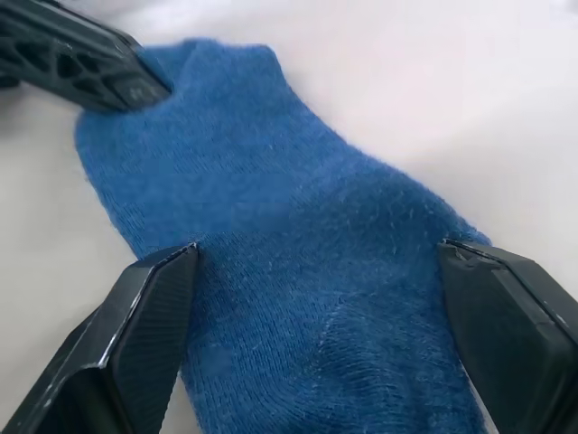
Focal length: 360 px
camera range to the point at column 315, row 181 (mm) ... 107
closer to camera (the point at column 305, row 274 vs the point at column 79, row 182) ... point at column 305, row 274
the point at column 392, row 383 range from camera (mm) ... 79
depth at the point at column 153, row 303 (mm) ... 69
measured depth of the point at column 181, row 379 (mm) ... 87
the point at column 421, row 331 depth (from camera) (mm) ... 87
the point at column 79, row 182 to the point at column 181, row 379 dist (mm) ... 81
